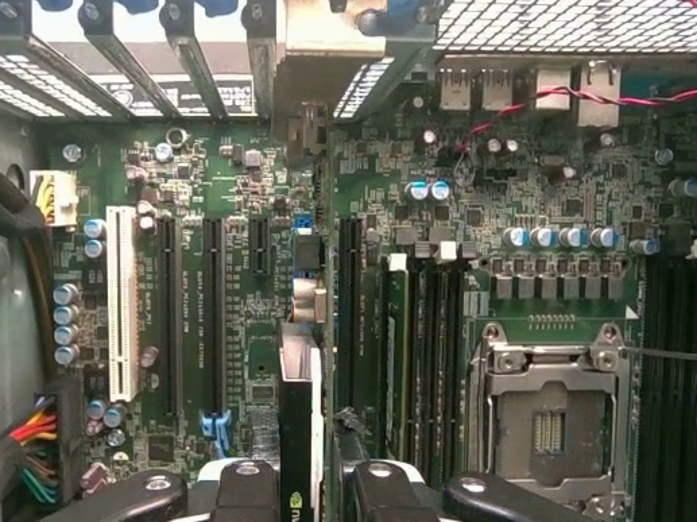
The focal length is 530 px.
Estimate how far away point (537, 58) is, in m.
0.21
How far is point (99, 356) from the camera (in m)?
0.24
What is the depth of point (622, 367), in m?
0.25
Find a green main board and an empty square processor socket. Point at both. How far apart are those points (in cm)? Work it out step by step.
Green main board: at (186, 203), depth ~ 24.1 cm
Empty square processor socket: at (546, 424), depth ~ 24.8 cm
Gap across the image ~ 19.7 cm
Depth gap = 24.8 - 24.1 = 0.7 cm
Total distance = sqrt(gap across the image**2 + depth gap**2) = sqrt(19.7**2 + 0.7**2) = 19.7 cm
